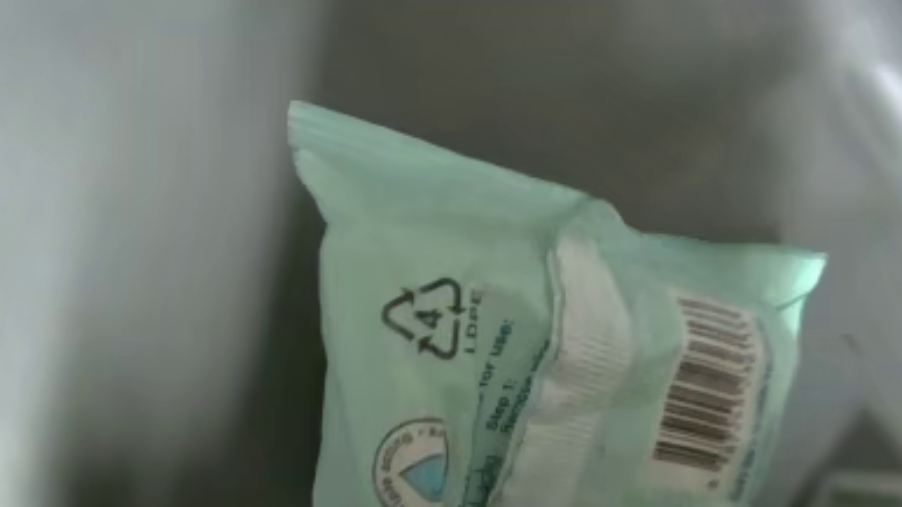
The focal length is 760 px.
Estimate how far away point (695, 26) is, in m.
0.127
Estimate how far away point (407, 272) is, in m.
0.099
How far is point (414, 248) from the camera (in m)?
0.100
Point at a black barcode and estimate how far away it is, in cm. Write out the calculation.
Pixel: (711, 391)
Edges: (698, 467), (723, 305)
Apparent span = √((723 − 698)² + (467 − 305)²) = 164 px
Physical span ≈ 2.4 cm
Distance = focal length × physical span / apparent span = 760 × 2.4 / 164 = 11.1 cm
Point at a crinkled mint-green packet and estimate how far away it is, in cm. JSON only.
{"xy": [561, 349], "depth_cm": 9.9}
